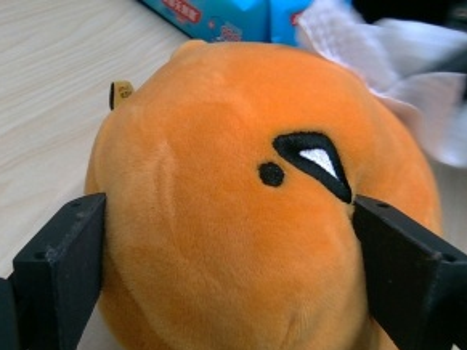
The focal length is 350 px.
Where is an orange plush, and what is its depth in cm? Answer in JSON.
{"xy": [251, 140], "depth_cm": 7.9}
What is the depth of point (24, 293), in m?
0.062
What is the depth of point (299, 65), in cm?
9.2
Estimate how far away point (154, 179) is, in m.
0.080
